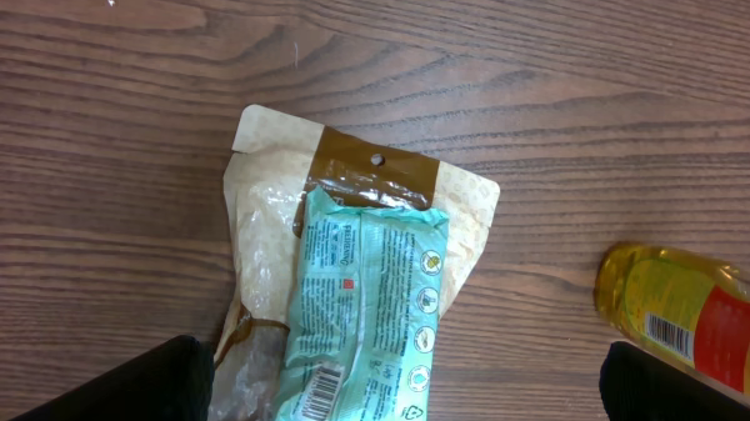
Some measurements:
gripper approach offset of the teal packet at (370, 264) = 99 millimeters
measured fingertip distance to the bottle at (676, 299) = 199 millimeters
the teal packet at (370, 264) sideways distance from gripper = Left 14 millimeters
